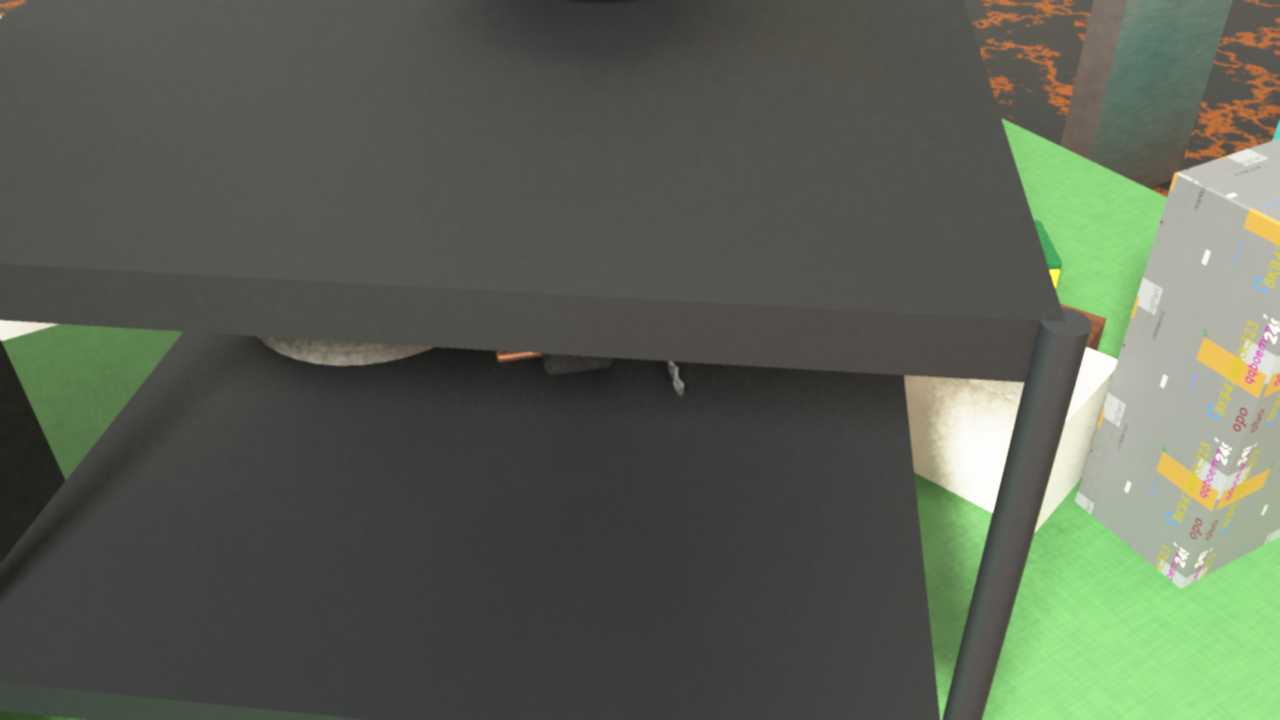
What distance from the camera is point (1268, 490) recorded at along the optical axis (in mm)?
520

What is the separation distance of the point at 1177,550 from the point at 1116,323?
0.224 meters

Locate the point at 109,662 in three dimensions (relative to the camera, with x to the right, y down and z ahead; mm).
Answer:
(-154, 88, 318)

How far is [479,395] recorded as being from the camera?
41.3 centimetres

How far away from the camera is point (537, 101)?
0.910 ft

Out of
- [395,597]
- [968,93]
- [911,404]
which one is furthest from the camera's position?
[911,404]

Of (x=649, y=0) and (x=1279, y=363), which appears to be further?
(x=1279, y=363)

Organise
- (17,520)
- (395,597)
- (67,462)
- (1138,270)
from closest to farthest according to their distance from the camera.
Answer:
(395,597) → (17,520) → (67,462) → (1138,270)

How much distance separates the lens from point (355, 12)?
33.3 centimetres

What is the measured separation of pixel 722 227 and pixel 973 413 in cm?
36.8

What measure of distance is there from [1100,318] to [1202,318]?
0.168m

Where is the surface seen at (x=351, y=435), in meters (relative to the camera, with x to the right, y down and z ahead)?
(-0.105, 0.027, 0.396)

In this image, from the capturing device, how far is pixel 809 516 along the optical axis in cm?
35.9

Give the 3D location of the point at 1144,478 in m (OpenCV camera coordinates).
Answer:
(0.246, 0.058, 0.533)

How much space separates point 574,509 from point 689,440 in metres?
0.052

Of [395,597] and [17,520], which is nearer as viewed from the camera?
[395,597]

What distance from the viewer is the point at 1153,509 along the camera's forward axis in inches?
21.03

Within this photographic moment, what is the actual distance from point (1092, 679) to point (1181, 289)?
17.9 centimetres

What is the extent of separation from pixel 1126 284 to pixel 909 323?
62.0cm

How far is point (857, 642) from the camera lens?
31.8cm

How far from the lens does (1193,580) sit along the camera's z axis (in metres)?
0.536

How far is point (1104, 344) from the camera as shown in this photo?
695 mm
